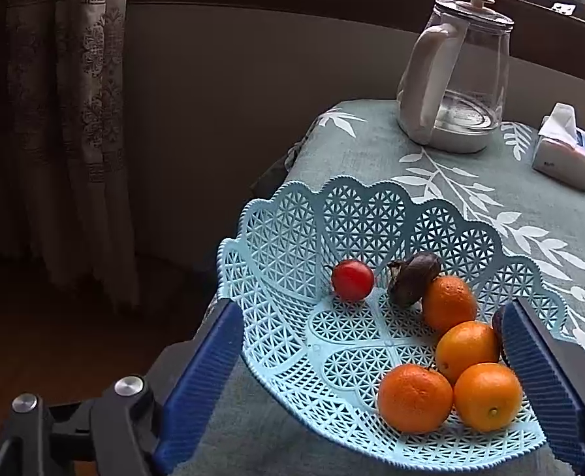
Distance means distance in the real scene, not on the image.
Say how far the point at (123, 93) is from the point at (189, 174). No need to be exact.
Approximately 10 inches.
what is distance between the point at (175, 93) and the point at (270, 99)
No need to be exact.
Approximately 9 inches.
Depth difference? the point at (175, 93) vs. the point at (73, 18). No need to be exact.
Approximately 7 inches.
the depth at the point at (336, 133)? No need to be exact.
Approximately 19 inches.
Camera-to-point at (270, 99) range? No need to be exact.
Approximately 32 inches.
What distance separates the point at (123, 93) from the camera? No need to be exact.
Approximately 33 inches.
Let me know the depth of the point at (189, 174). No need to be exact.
Approximately 38 inches.
